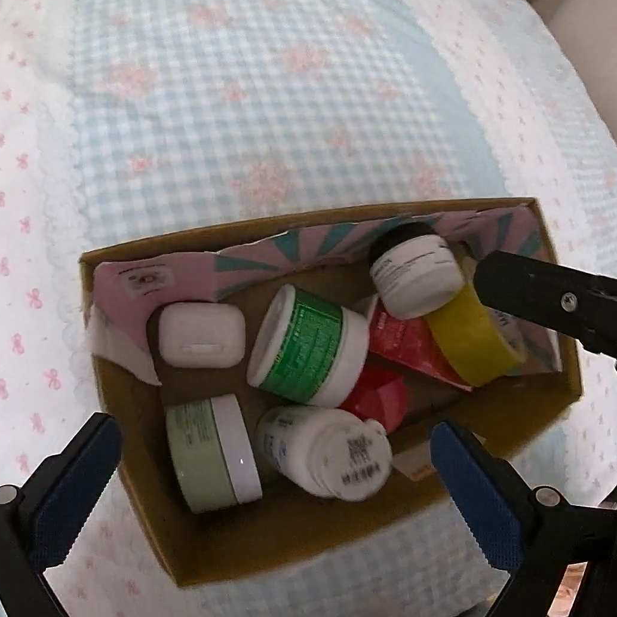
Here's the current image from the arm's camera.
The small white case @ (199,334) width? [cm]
Around 5.7 cm

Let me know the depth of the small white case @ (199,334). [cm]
Around 23.3 cm

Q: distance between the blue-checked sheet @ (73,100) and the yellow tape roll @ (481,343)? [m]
Around 0.402 m

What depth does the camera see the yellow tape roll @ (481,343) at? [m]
Around 0.238 m

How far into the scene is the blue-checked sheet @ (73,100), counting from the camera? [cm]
Around 25.7 cm

